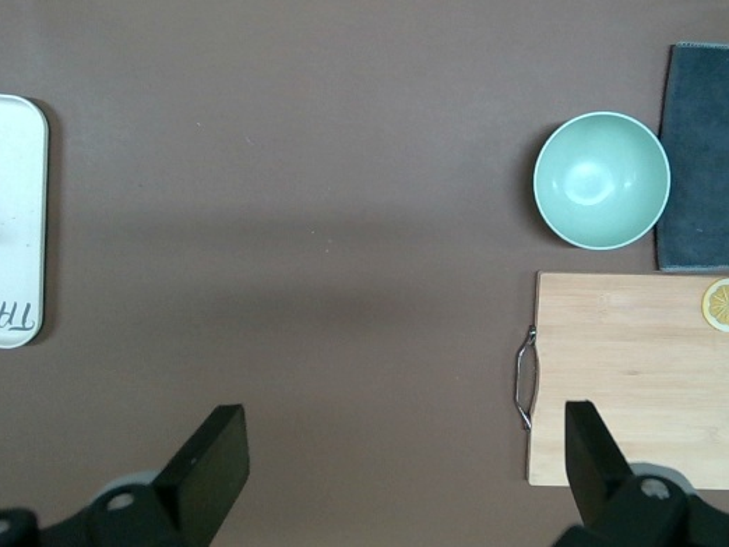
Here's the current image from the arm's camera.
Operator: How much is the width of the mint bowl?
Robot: Around 13.3 centimetres across.
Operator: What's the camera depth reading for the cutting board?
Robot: Its depth is about 57.7 centimetres.
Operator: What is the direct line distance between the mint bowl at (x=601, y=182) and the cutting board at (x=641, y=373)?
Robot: Around 21.1 centimetres.
